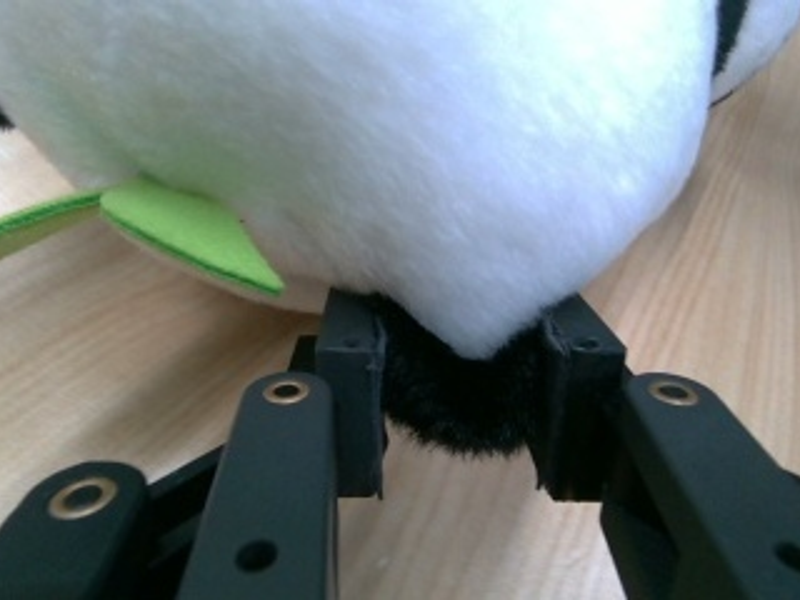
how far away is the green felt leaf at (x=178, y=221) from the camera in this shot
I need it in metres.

0.082 m

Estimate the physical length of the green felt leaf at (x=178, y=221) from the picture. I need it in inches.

1.1 in

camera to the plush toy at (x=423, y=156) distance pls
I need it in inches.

2.9 in

